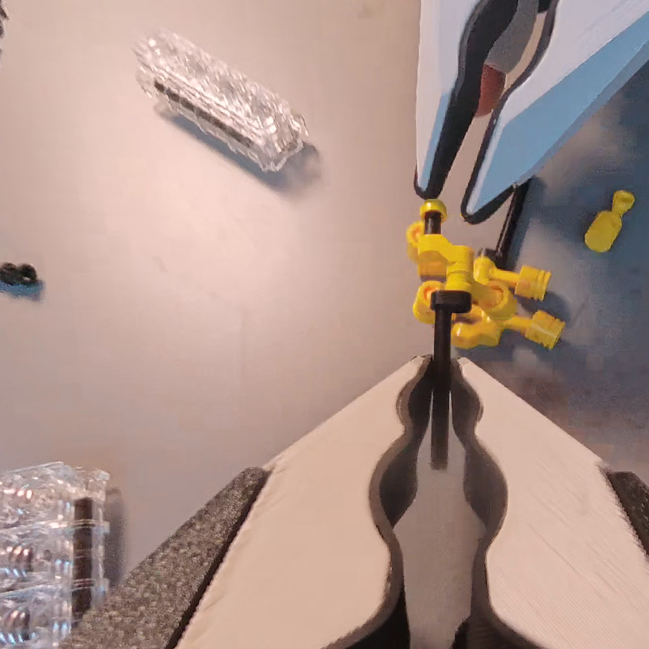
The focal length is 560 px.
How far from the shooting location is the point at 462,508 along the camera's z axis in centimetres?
15.2

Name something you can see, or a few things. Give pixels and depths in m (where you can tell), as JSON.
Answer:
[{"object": "black axle", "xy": [439, 406]}, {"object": "small yellow connector assembly", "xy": [473, 292], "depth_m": 0.150}]

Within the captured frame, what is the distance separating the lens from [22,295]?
0.223 metres

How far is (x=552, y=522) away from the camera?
0.076 meters

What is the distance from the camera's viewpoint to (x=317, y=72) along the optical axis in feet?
0.842

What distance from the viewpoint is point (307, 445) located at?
0.103 meters

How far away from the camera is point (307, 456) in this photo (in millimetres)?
100

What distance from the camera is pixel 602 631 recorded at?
58 millimetres

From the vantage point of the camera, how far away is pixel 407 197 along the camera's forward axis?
0.707 ft
